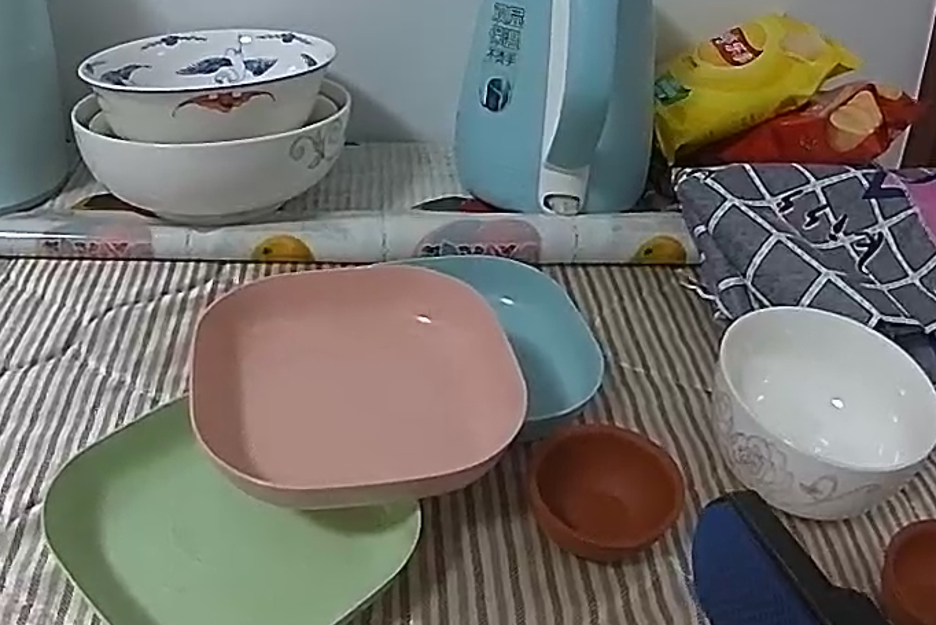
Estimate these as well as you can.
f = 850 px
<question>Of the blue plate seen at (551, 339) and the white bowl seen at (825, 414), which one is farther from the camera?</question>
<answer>the blue plate</answer>
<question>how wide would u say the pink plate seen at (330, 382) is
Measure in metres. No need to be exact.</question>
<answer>0.14 metres</answer>
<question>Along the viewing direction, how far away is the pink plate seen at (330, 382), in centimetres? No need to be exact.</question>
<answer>40 centimetres</answer>
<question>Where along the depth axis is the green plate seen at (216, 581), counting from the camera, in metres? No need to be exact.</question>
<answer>0.34 metres</answer>
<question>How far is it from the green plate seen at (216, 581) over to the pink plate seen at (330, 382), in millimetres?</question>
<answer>109 millimetres</answer>
